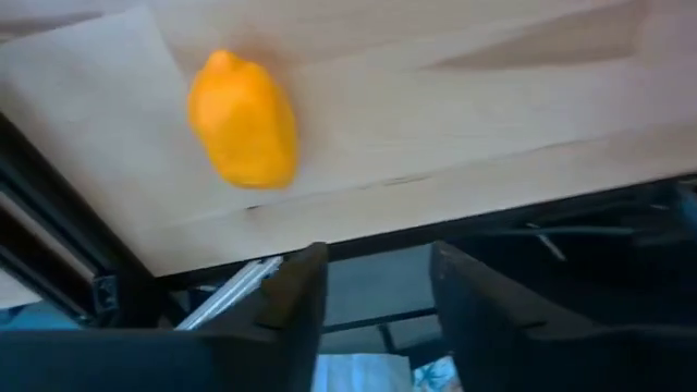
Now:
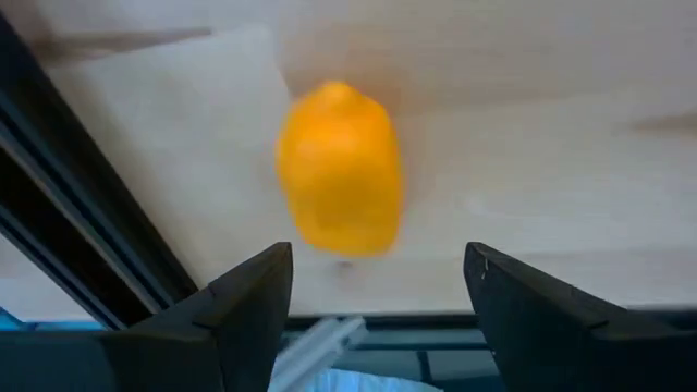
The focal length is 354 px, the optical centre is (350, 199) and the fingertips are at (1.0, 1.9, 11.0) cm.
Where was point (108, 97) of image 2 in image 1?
[16, 78]
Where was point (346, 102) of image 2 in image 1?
[226, 67]
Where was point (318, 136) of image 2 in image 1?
[213, 97]
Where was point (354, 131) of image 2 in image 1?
[240, 90]
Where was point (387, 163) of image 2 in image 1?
[274, 113]
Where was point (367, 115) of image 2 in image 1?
[247, 76]
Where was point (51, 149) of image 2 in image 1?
out of view
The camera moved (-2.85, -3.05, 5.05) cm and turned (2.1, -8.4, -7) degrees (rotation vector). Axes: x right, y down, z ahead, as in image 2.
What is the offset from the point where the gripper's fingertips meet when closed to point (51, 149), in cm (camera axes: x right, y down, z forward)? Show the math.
Match in image 1: out of view, so can't triangulate
Depth ≈ 16.9 cm
Right of the camera ≈ -14.5 cm
Down from the camera ≈ -2.4 cm
From the fingertips = (right, down, depth) - fingertips = (-14.5, -2.4, 16.9) - (1.0, 1.9, 11.0) = (-15.5, -4.3, 5.9) cm
Between the fingers? no
